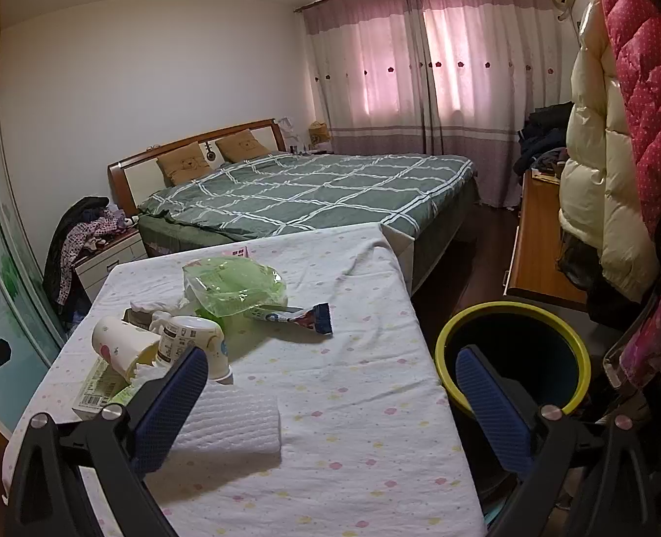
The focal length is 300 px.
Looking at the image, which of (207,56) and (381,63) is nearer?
(207,56)

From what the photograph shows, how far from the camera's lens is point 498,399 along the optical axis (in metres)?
0.077

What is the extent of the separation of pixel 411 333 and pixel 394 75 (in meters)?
3.241

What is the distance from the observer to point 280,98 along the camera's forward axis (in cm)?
310.5

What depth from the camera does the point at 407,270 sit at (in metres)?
0.683

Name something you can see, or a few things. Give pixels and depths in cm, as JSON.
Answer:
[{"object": "wooden desk", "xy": [538, 247], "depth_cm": 80.9}, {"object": "folded white cloth", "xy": [232, 421], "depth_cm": 23.8}, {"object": "yellow-rimmed bin", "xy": [513, 360], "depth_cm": 43.5}, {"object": "snack wrapper", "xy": [298, 318], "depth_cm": 36.4}]

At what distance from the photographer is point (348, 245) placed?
0.544m

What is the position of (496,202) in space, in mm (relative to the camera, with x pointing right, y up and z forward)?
(1623, 644, 2578)

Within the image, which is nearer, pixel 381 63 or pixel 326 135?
pixel 381 63

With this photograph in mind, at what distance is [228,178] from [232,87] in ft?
3.946

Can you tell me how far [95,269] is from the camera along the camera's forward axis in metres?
1.625

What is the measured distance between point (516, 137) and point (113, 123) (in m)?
3.580

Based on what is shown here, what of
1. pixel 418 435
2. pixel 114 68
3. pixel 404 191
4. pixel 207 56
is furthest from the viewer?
pixel 207 56

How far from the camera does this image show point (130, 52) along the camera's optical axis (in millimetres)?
1673

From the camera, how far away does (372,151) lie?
10.679ft

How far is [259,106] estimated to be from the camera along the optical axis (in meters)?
2.916

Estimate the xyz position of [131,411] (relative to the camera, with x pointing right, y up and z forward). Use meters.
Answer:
(-0.060, -0.043, 0.069)

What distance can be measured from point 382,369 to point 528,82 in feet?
10.049
